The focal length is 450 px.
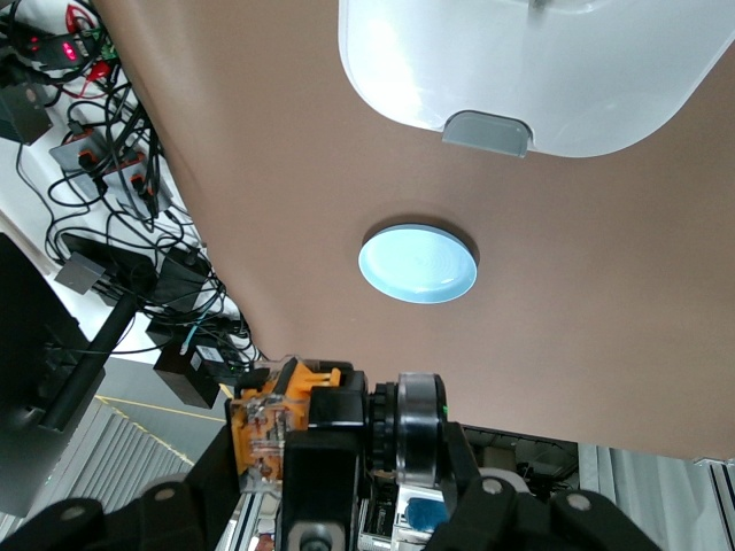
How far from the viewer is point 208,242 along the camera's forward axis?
30.92 inches

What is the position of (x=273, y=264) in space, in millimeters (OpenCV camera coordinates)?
(-172, -23, 799)

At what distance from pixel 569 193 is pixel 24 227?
97.3cm

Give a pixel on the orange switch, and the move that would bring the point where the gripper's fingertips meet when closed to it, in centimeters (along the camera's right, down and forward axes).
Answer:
(270, 427), offset (-2.0, -1.4, -2.8)

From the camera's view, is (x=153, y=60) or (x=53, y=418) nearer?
(x=153, y=60)

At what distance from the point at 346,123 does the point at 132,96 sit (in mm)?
290

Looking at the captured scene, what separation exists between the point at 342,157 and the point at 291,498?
1.642 ft

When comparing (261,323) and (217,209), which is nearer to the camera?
(217,209)

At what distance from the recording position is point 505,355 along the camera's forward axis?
89.6 centimetres

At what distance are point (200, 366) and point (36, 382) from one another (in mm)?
368

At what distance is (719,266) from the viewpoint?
59.8 cm

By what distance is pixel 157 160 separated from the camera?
2.049ft

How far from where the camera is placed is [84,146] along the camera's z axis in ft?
2.069

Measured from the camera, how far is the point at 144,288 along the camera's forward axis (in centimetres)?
92.5

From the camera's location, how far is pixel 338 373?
0.482 feet

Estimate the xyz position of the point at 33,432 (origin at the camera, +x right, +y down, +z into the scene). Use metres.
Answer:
(-0.613, 0.283, 0.803)

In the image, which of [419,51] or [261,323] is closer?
[419,51]

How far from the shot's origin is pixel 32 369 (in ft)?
2.534
